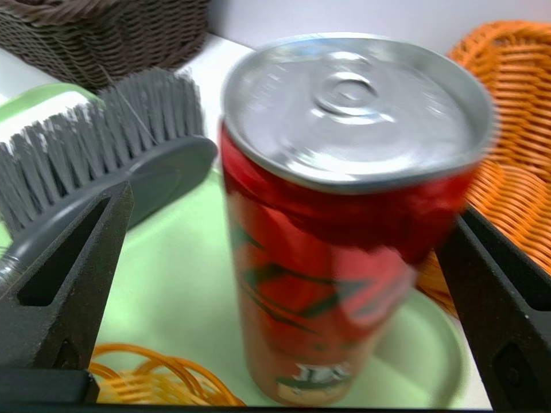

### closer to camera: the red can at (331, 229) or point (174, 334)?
the red can at (331, 229)

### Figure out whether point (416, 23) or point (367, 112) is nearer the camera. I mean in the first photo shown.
point (367, 112)

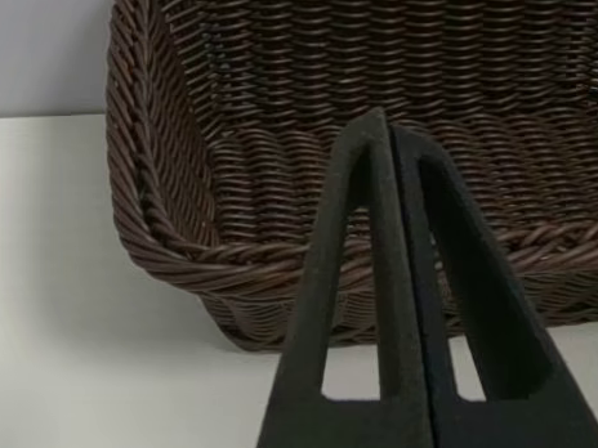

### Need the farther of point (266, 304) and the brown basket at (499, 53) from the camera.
the brown basket at (499, 53)

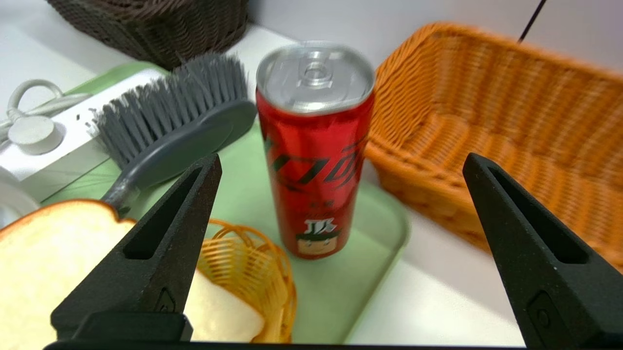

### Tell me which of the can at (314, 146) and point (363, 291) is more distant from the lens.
point (363, 291)

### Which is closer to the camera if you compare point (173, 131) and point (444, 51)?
point (173, 131)

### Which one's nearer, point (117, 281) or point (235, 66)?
point (117, 281)

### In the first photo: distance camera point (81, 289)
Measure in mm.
about 78 mm

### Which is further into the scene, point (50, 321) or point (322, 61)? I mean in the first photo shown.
point (322, 61)

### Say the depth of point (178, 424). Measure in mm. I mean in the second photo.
about 339 mm

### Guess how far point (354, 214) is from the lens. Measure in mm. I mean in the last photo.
about 270 mm

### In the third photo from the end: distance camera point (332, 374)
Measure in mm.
about 128 mm

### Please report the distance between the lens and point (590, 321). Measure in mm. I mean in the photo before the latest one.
about 375 mm

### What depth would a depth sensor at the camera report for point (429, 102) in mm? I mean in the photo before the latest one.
about 449 mm

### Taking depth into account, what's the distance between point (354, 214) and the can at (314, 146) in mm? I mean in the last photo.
about 140 mm

